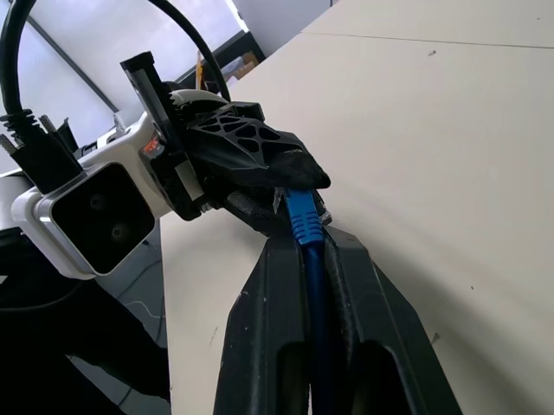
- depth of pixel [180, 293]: 30.3 centimeters
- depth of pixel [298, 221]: 9.0 centimeters
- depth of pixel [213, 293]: 27.7 centimeters
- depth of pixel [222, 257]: 30.4 centimeters
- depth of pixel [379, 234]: 22.3 centimeters
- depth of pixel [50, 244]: 14.8 centimeters
